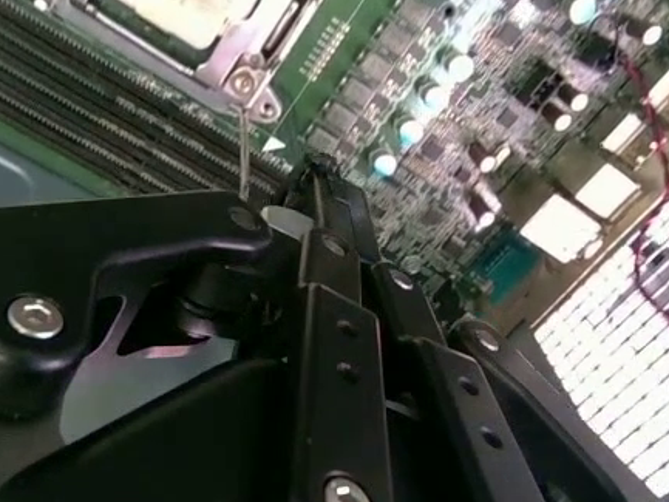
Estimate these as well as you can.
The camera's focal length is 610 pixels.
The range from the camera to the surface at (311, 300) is 98 millimeters.
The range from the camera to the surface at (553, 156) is 232 millimeters.
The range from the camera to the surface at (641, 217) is 208 millimeters.
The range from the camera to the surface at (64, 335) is 71 millimeters.
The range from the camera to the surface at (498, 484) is 79 millimeters.
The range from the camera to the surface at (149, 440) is 68 millimeters.
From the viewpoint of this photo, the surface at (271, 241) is 116 millimeters away.
